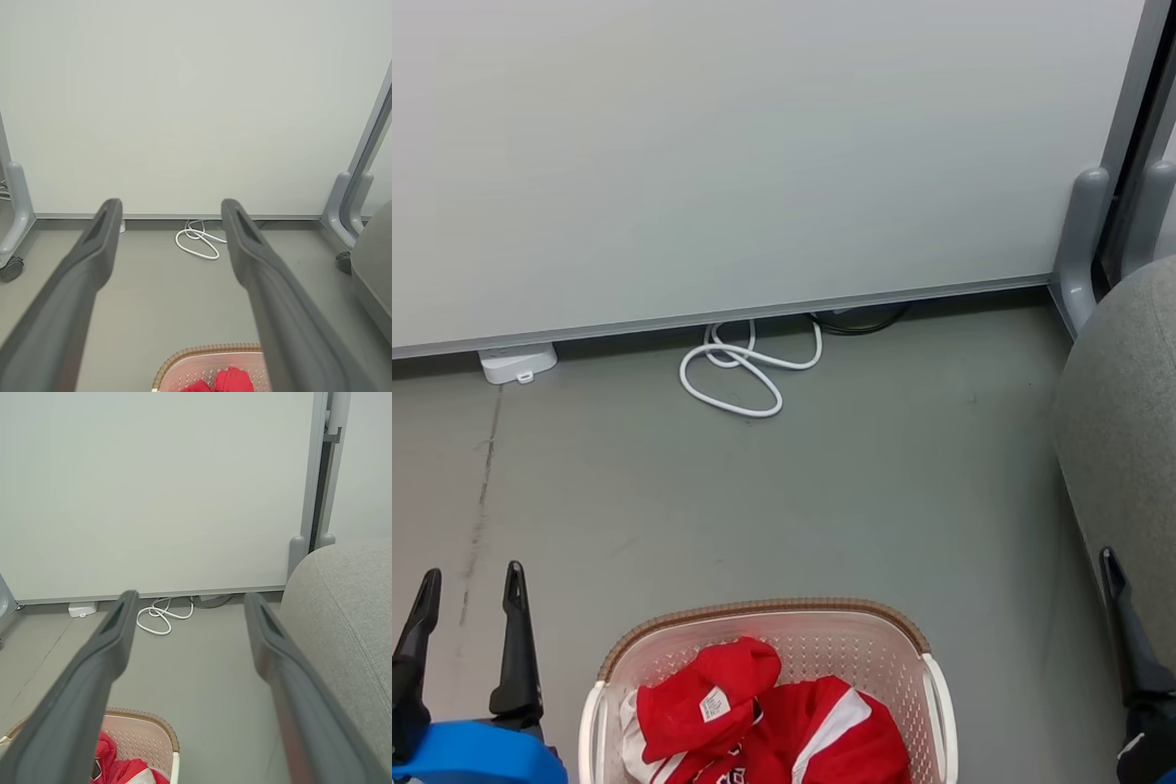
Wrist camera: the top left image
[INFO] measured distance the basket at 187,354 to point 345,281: 56.9 cm.
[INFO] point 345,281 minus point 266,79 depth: 12.0 cm.
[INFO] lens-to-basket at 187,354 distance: 39.6 cm.
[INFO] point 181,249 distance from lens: 81.0 cm.
